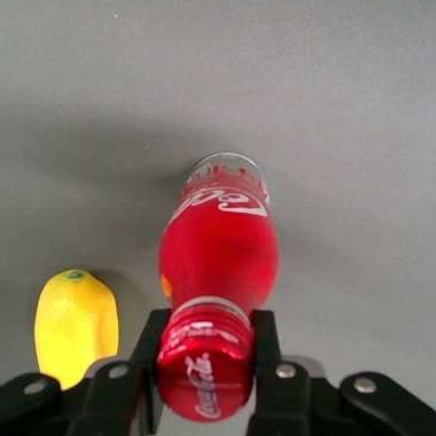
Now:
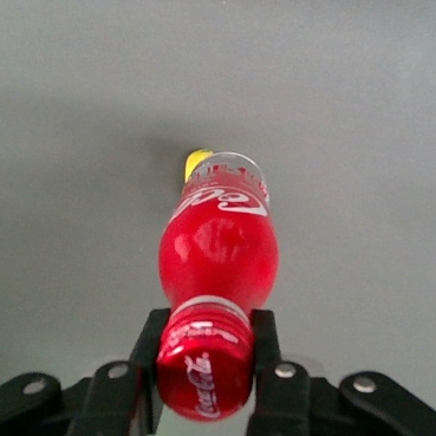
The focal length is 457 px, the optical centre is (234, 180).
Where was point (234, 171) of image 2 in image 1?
moved
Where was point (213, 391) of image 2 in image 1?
moved
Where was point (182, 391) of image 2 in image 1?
moved
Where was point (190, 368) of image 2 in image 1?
moved
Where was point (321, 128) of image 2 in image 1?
[287, 231]
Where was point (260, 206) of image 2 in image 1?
moved
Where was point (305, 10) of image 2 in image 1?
[263, 24]
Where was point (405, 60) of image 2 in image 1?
out of view
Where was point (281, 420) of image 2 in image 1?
on the gripper
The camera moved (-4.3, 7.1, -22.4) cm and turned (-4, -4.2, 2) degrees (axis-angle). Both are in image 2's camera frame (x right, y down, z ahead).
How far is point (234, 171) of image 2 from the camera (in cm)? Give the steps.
Same point in image 1: it moved, so can't triangulate
Estimated depth ≈ 23.7 cm
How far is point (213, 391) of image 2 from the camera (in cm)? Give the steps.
Same point in image 1: it moved, so can't triangulate
Estimated depth ≈ 11.5 cm
